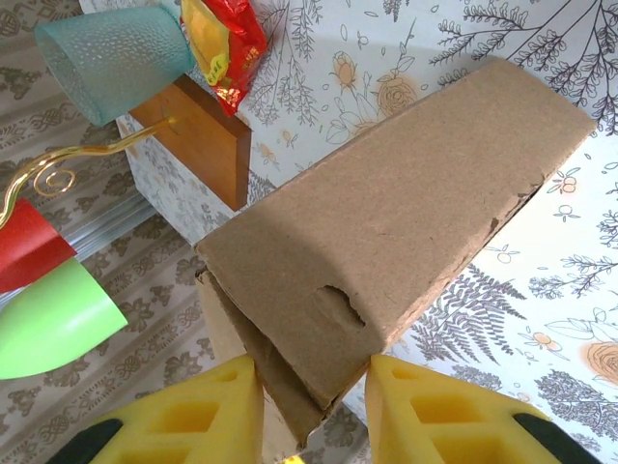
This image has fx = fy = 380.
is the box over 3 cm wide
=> Yes
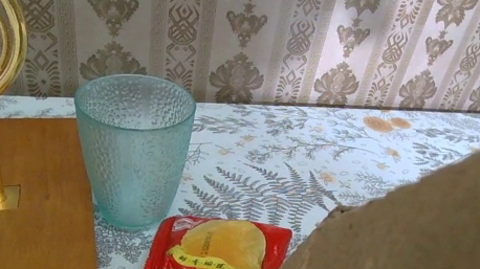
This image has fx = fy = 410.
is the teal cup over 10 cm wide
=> No
